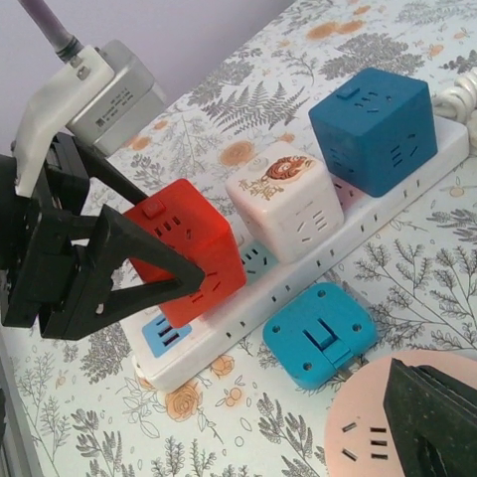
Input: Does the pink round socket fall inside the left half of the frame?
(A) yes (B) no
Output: (B)
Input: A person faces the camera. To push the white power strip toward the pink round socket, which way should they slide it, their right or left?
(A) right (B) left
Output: (B)
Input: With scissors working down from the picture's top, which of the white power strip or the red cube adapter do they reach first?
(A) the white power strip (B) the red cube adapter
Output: (B)
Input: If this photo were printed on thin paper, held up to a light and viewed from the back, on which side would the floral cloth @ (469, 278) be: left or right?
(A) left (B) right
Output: (A)
